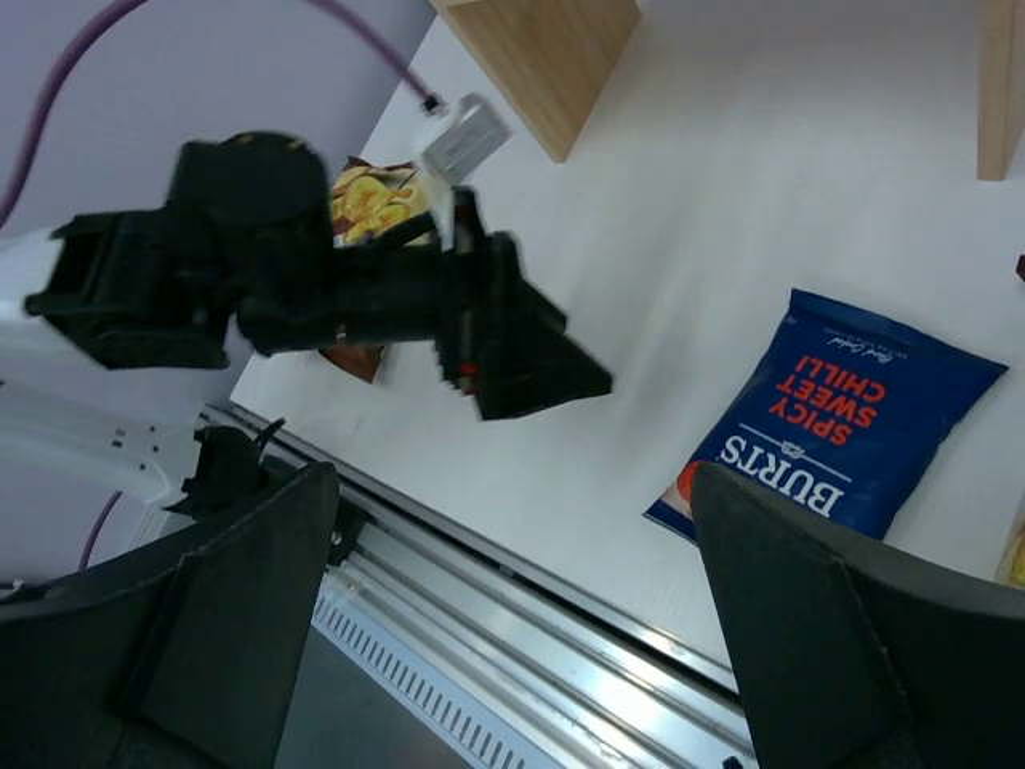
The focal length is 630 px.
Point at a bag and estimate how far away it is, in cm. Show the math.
Pixel: (841, 417)
Endpoints: (744, 387), (909, 496)
Apparent size = √((909 − 744)² + (496 − 387)²) = 198 px
Physical size ≈ 11.9 cm
Distance = focal length × physical size ÷ apparent size = 630 × 11.9 ÷ 198 = 37.9 cm
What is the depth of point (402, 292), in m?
0.339
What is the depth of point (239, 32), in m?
0.804
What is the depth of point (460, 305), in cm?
32.7
